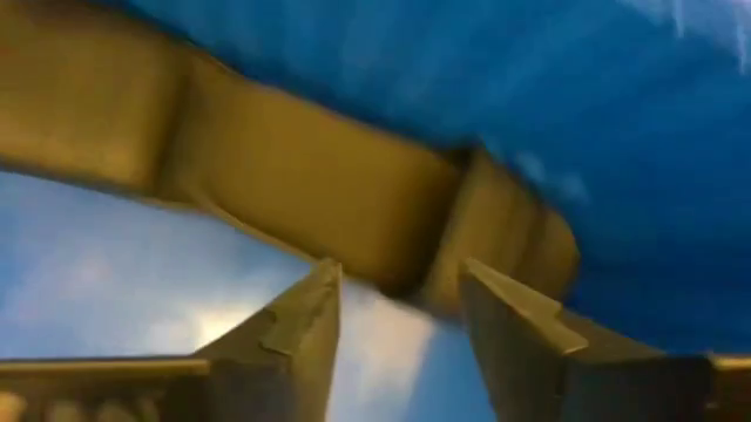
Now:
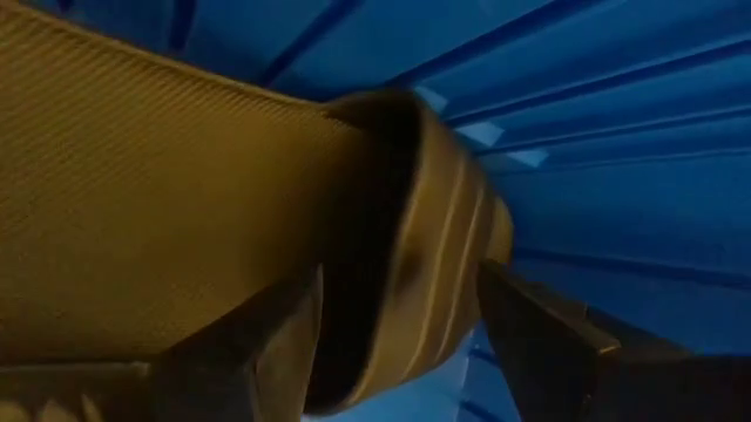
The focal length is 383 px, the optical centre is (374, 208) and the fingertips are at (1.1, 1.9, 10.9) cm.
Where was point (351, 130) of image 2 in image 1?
[448, 167]
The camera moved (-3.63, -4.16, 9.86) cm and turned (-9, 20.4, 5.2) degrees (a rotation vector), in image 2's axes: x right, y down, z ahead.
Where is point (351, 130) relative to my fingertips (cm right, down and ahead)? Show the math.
In image 1: (448, 167)
Lens distortion: small
With the camera's turn undone = (448, 167) rotated by (9, -20.4, -5.2) degrees = (303, 104)
Shift in x = 303 − 351 = -48 px
Pixels from centre = 303 − 374 = -71 px
Depth = (focal length × move right − pixels from centre × move ahead) ÷ shift = (383 × (-3.63) − (-71) × 9.86) ÷ (-48) = (-1390.29 − (-700.06)) ÷ (-48) = -690.23 ÷ (-48) = 14.4 cm
Right of the camera = (x − centre x) × depth ÷ focal length = (351 − 374) × 14.4 ÷ 383 = -0.9 cm
Down from the camera = (y − centre y) × depth ÷ focal length = (130 − 208) × 14.4 ÷ 383 = -2.9 cm
From the fingertips = (right, down, depth) − fingertips = (-0.9, -2.9, 14.4) − (1.1, 1.9, 10.9) = (-2.0, -4.8, 3.5) cm
Between the fingers? no
